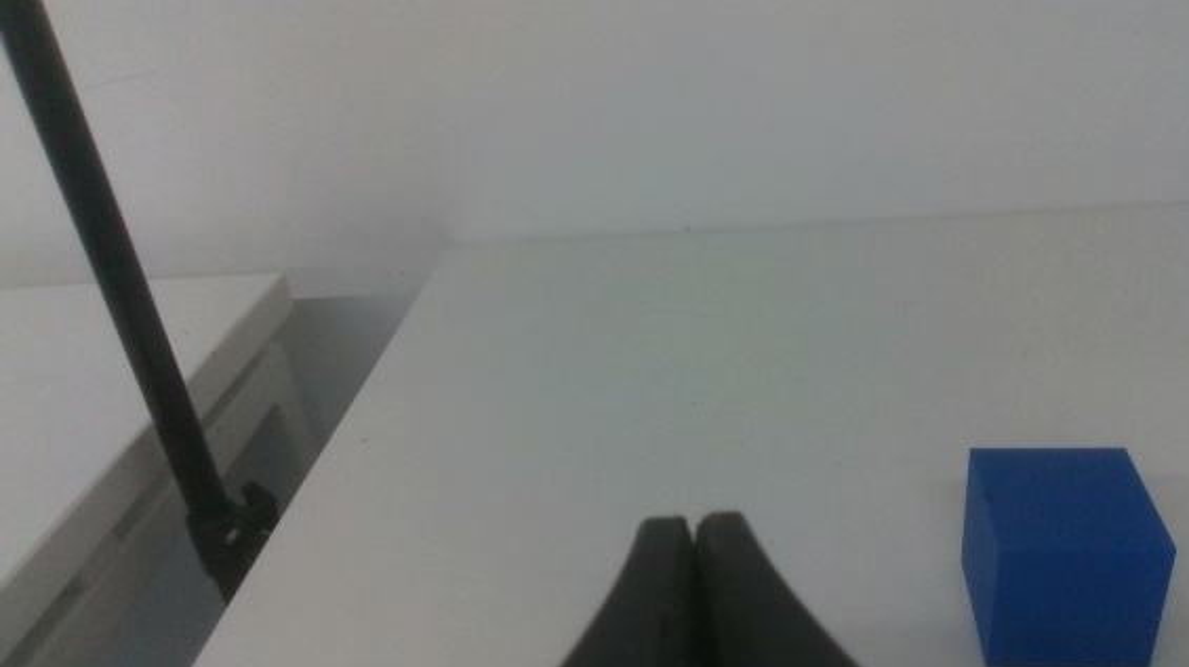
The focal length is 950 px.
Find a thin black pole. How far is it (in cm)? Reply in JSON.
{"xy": [127, 304], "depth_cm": 41.0}
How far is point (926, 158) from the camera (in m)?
0.598
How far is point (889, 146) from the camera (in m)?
0.595
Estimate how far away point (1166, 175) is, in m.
0.595
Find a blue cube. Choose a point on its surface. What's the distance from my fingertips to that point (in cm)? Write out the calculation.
Where the fingertips would meet: pixel (704, 590), depth ≈ 11.9 cm
Blue cube: pixel (1067, 554), depth ≈ 28.0 cm
Ahead = object depth − fingertip depth = 28.0 − 11.9 = 16.1 cm
Right of the fingertips ≈ 11.2 cm
Down from the fingertips ≈ 3.1 cm
Distance = √(ahead² + right² + down²) = √(16.1² + 11.2² + 3.1²) = 19.9 cm
